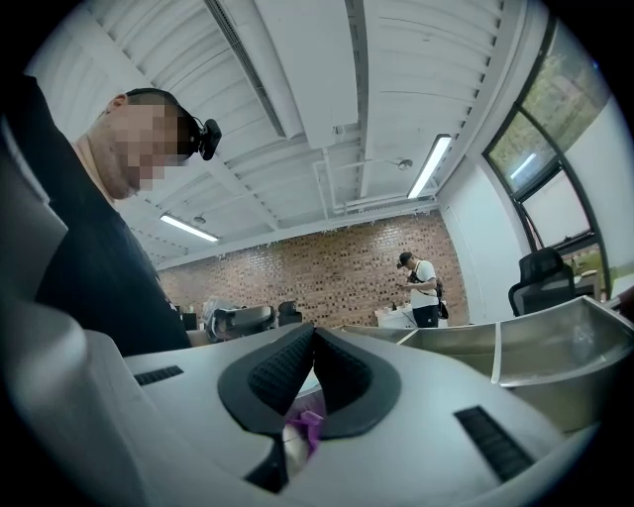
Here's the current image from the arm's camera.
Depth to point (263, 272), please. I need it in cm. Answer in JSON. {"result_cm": 294.7}
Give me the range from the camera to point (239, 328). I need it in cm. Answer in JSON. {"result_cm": 24.4}
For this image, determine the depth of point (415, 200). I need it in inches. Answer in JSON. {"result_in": 102.5}
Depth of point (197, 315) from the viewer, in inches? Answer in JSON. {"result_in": 117.5}
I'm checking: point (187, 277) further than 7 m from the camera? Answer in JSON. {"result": false}
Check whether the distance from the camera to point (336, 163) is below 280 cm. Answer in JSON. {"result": true}
